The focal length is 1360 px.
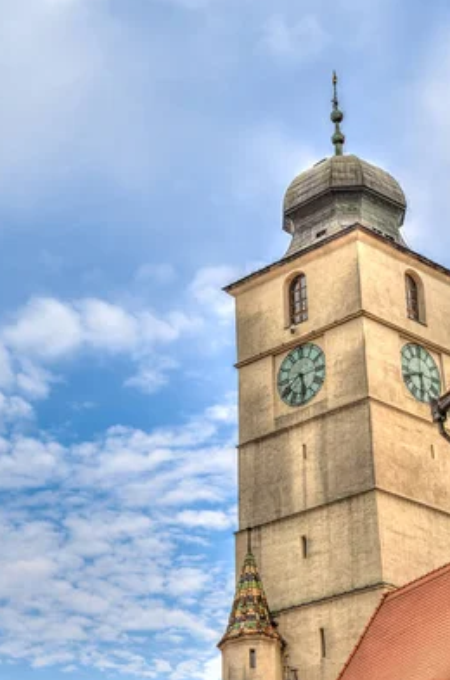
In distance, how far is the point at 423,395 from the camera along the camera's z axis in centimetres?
4614

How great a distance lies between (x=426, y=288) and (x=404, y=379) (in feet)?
15.1

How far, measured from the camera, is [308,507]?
43.4 metres

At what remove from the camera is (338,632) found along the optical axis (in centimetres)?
4031

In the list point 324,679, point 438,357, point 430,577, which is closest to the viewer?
point 430,577

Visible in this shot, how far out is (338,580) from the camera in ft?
136

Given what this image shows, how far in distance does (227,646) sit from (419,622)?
15418mm

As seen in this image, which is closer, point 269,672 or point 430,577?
point 430,577

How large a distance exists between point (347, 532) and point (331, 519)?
86 cm

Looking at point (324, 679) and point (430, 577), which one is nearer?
point (430, 577)

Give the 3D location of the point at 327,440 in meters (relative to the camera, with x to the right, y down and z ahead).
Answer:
(3.34, 3.26, 44.21)

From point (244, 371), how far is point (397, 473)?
7.74 m

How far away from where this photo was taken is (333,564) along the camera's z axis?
4177cm

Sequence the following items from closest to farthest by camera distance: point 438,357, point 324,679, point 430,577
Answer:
point 430,577 < point 324,679 < point 438,357

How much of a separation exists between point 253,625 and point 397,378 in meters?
9.92

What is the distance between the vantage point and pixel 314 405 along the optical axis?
45254 millimetres

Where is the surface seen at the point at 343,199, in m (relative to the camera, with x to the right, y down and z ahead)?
(4.27, -5.04, 49.60)

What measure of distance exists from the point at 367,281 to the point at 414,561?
9.92 m

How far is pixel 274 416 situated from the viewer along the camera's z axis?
46.4 m

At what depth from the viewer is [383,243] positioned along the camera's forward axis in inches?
1870

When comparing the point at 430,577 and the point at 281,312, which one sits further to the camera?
the point at 281,312

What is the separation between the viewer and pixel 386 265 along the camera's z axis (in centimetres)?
4755

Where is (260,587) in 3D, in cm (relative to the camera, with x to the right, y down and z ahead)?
(112, 775, 4241)
